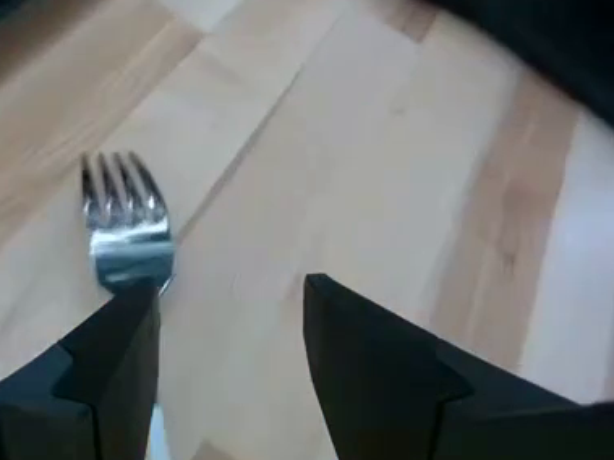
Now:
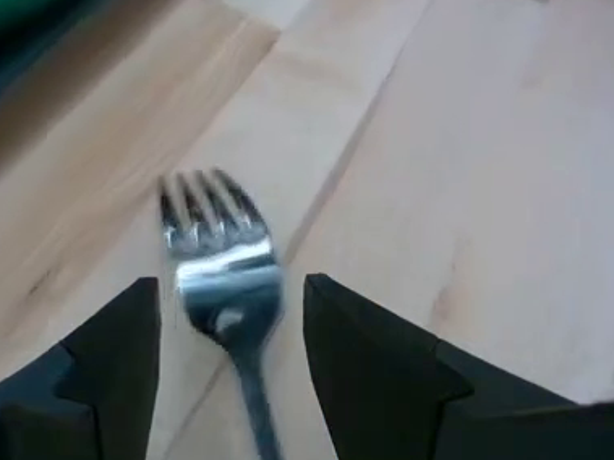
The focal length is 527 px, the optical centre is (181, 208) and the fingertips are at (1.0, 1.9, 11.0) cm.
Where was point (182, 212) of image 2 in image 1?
[99, 189]
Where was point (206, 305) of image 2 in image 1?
[111, 268]
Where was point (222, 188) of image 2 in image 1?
[135, 171]
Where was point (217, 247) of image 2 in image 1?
[125, 221]
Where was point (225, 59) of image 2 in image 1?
[153, 52]
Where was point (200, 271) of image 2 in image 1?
[109, 241]
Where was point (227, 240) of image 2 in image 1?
[133, 216]
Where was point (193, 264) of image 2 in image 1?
[104, 235]
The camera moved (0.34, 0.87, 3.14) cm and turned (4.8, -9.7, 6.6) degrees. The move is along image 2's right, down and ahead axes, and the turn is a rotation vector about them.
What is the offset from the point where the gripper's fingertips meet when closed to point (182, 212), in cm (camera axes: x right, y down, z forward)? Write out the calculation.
Match in image 1: (99, 189)
Lens distortion: small
Without the rotation = (99, 189) rotated by (-4.8, 9.7, -6.6) degrees = (190, 237)
Disparity in y = 237 - 212 = 25 px
Pixels from centre = 237 - 208 = 29 px
Depth = (focal length * move down - pixels from centre * move ahead) / disparity = (527 * 0.87 - 29 * 3.14) / 25 = (458.49 - 91.06) / 25 = 367.43 / 25 = 14.7 cm
Right of the camera = (x - centre x) * depth / focal length = (182 - 181) * 14.7 / 527 = 0.0 cm
Down from the camera = (y - centre y) * depth / focal length = (212 - 208) * 14.7 / 527 = 0.1 cm
Offset = (right, down, depth) - fingertips = (0.0, 0.1, 14.7) - (1.0, 1.9, 11.0) = (-1.0, -1.8, 3.7) cm
If I closed now, would that point be between the fingertips? no
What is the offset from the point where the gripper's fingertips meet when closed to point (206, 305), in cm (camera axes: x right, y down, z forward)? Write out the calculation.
Match in image 1: (111, 268)
Lens distortion: small
Without the rotation = (111, 268) rotated by (-4.8, 9.7, -6.6) degrees = (210, 315)
Disparity in y = 315 - 305 = 10 px
Pixels from centre = 315 - 208 = 107 px
Depth = (focal length * move down - pixels from centre * move ahead) / disparity = (527 * 0.87 - 107 * 3.14) / 10 = (458.49 - 335.98) / 10 = 122.51 / 10 = 12.3 cm
Right of the camera = (x - centre x) * depth / focal length = (206 - 181) * 12.3 / 527 = 0.6 cm
Down from the camera = (y - centre y) * depth / focal length = (305 - 208) * 12.3 / 527 = 2.3 cm
Offset = (right, down, depth) - fingertips = (0.6, 2.3, 12.3) - (1.0, 1.9, 11.0) = (-0.4, 0.4, 1.3) cm
If I closed now, would that point be between the fingertips? maybe
